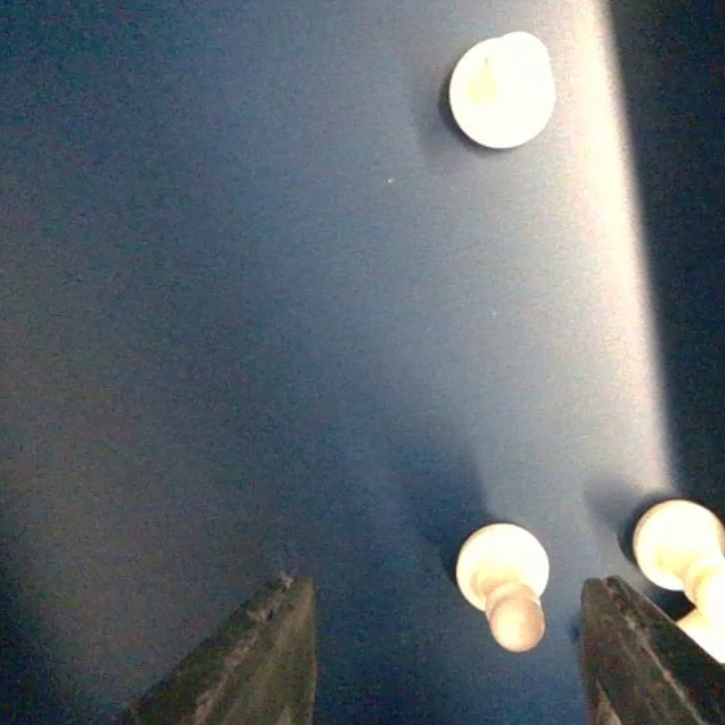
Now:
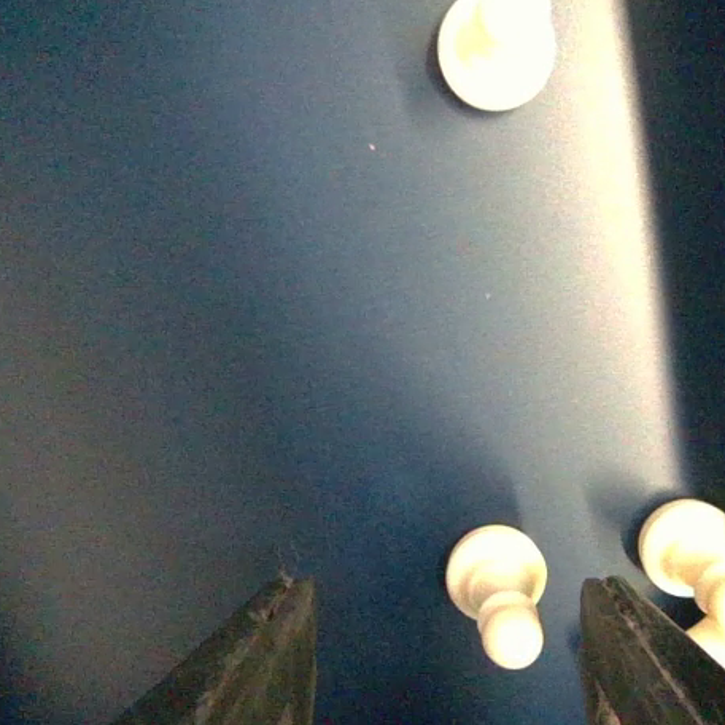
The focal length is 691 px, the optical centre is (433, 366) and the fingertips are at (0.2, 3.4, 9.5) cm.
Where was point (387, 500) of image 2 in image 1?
[390, 501]
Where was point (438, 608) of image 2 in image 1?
[445, 603]
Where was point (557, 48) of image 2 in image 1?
[556, 93]
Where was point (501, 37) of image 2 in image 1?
[505, 86]
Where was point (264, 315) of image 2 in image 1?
[277, 330]
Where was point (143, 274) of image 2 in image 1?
[161, 286]
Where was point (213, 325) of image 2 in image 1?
[227, 340]
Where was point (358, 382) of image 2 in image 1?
[367, 391]
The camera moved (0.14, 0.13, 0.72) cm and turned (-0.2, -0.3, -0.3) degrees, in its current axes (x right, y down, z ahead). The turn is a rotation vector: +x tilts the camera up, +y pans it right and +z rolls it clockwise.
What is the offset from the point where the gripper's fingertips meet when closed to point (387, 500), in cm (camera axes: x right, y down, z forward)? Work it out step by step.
Same point in image 1: (390, 501)
Lens distortion: small
Corrected for the turn = (390, 501) rotated by (0.2, 0.3, 0.3) degrees = (393, 498)
Disparity in x = 393 − 387 = 6 px, too small to triangulate
Estimated depth ≈ 10.9 cm
Right of the camera = (x − centre x) × depth ÷ focal length = (387 − 433) × 10.9 ÷ 691 = -0.7 cm
Down from the camera = (y − centre y) × depth ÷ focal length = (500 − 366) × 10.9 ÷ 691 = 2.1 cm
Offset = (right, down, depth) − fingertips = (-0.7, 2.1, 10.9) − (0.2, 3.4, 9.5) = (-0.9, -1.3, 1.4) cm
Is that point where the fingertips would close? no
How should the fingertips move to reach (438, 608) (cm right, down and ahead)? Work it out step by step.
Same point in image 1: (445, 603)
Lens distortion: small
Corrected for the turn = (445, 603) rotated by (0.2, 0.3, 0.3) degrees = (447, 600)
Disparity in x = 447 − 438 = 9 px, too small to triangulate
Estimated depth ≈ 11.3 cm
Right of the camera = (x − centre x) × depth ÷ focal length = (438 − 433) × 11.3 ÷ 691 = 0.1 cm
Down from the camera = (y − centre y) × depth ÷ focal length = (608 − 366) × 11.3 ÷ 691 = 4.0 cm
Offset = (right, down, depth) − fingertips = (0.1, 4.0, 11.3) − (0.2, 3.4, 9.5) = (-0.1, 0.6, 1.8) cm
Is that point where the fingertips would close? maybe
